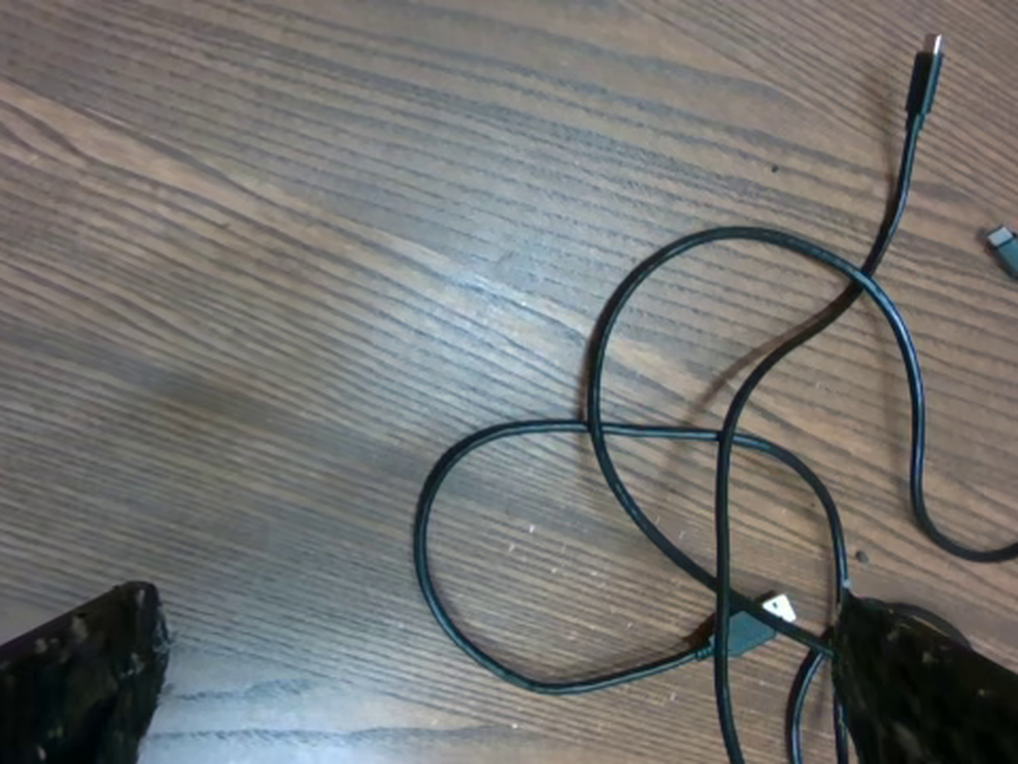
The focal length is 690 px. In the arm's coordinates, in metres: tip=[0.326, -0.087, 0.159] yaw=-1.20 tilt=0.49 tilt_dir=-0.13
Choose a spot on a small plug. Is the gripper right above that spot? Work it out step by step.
Small plug: at (1014, 255)
Spot straight below the gripper: (396, 458)
Gap right in the picture: about 0.278 m
Gap up in the picture: about 0.087 m
Picture right, in the arm's axes = (cos(yaw), sin(yaw)) = (cos(-1.20), sin(-1.20)) = (0.362, -0.932)
Picture up, in the arm's axes = (-sin(yaw), cos(yaw)) = (0.932, 0.362)
Move = gap right * picture right + gap up * picture up = 0.278 * (0.362, -0.932) + 0.087 * (0.932, 0.362) = (0.182, -0.228) m
New position = tip + move = (0.326, -0.087) + (0.182, -0.228) = (0.508, -0.315) m
Distance to move = sqrt(0.182^2 + (-0.228)^2) = 0.292 m
Lined up (within 0.02 m)? 0.292 >= 0.02, so no
